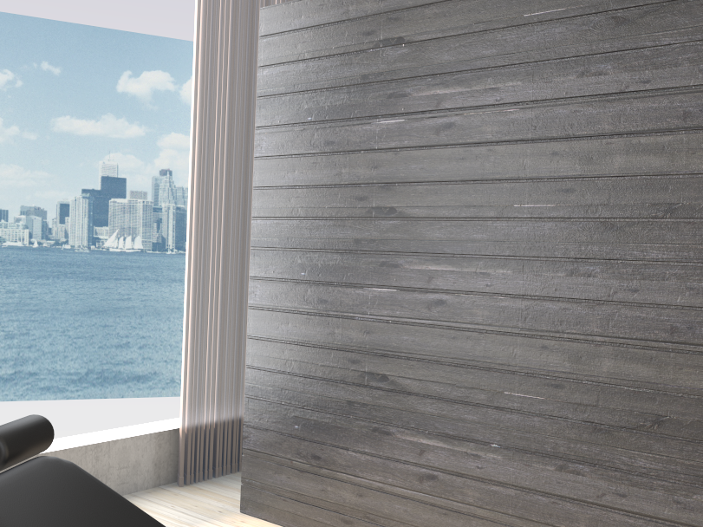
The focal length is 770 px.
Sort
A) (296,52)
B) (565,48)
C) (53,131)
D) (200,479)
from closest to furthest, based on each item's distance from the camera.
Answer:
(565,48)
(296,52)
(200,479)
(53,131)

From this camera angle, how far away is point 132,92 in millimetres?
31240

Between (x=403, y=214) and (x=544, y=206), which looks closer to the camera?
(x=544, y=206)

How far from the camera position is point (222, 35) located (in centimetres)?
372

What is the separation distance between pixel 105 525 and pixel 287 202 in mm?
1890

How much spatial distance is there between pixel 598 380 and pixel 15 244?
3062 centimetres

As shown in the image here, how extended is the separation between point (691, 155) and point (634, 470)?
36.9 inches

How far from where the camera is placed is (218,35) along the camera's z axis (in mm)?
3697

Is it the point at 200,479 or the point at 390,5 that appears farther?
the point at 200,479

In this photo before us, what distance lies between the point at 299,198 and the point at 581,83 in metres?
1.21

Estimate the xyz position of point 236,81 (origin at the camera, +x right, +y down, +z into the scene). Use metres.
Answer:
(-0.56, -0.88, 3.80)

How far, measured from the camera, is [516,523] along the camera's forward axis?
248cm

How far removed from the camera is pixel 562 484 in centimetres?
239

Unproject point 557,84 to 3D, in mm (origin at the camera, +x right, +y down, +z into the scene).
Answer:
(654, -567, 2439)

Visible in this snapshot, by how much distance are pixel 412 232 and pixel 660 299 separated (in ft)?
2.97

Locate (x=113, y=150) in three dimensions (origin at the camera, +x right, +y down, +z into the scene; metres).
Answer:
(-9.44, -4.49, 31.04)

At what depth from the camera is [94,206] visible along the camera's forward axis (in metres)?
30.8

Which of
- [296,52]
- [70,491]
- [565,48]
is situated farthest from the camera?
[296,52]

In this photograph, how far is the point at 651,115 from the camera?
225 centimetres

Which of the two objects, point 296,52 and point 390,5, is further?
point 296,52

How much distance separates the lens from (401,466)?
2.77 meters

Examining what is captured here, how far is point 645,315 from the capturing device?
2.25 m

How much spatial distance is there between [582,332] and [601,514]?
56 centimetres
